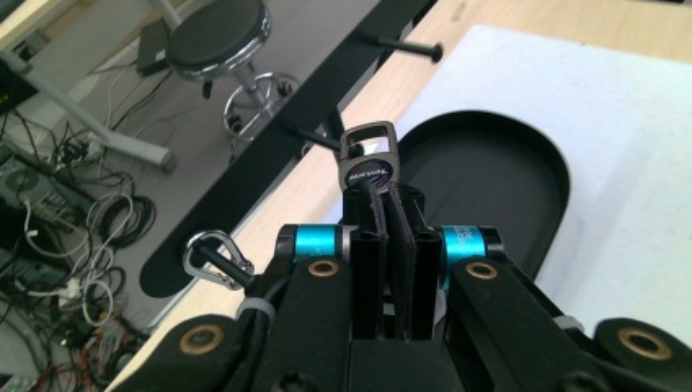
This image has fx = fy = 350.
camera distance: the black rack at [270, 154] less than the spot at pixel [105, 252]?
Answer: yep
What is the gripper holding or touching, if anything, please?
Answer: The gripper appears to be holding a metal clip with a dark oval badge.
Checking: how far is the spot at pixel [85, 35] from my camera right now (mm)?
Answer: 1420
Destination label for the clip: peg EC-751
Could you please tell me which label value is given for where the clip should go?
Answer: EC-751
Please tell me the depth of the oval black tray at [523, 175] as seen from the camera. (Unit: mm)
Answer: 324
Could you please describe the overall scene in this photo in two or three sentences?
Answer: A black robotic gripper reaches over a light wooden table with a white sheet and a dark, round-ended tray on it. Beside the table edge is a long black bar with pegs, one of which has a metal carabiner hanging on it. On the grey floor beyond are a round stool on casters and a tangle of cables near some computer equipment.
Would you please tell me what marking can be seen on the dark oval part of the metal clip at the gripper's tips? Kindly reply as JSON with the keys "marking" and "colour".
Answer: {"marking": "small lettering or logo", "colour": "light"}
